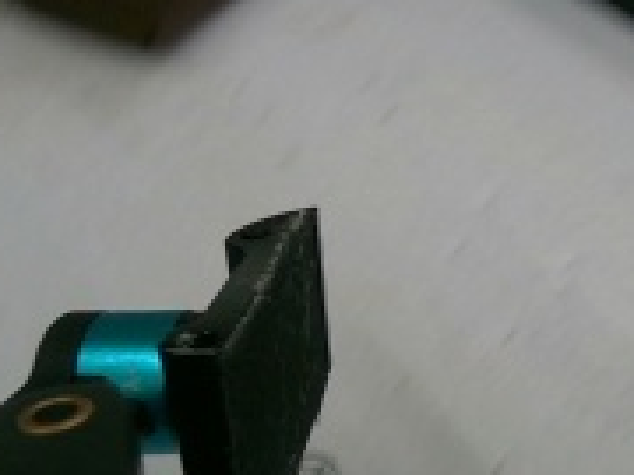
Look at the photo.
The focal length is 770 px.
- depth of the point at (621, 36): 243 millimetres
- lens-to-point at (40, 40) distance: 255 millimetres
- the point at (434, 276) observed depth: 188 millimetres
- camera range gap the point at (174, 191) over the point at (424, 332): 34 millimetres
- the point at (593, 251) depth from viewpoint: 189 millimetres
